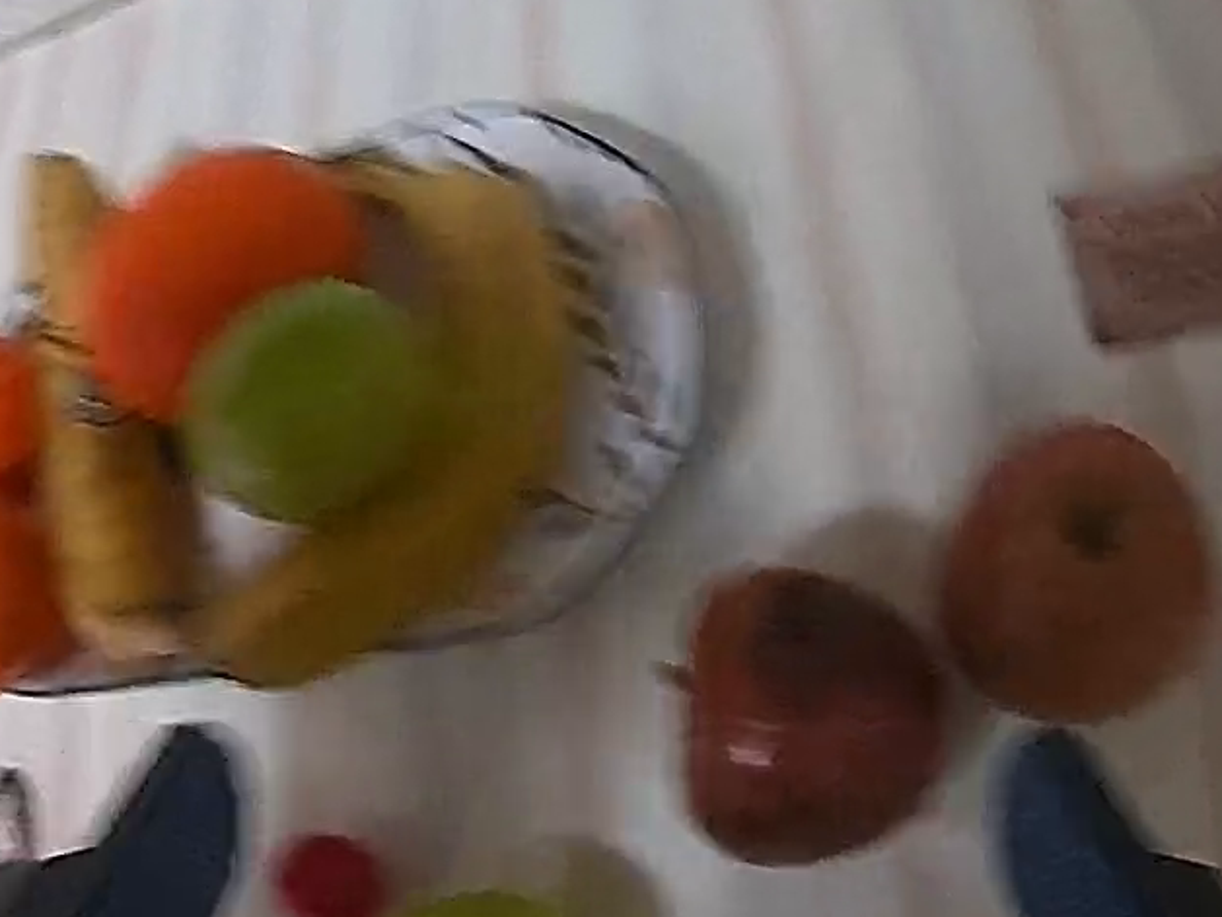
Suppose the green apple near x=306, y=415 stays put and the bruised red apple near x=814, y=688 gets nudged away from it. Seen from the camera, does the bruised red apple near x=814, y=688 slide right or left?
right
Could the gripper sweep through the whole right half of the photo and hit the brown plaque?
yes
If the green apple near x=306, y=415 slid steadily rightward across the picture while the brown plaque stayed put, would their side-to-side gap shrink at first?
yes
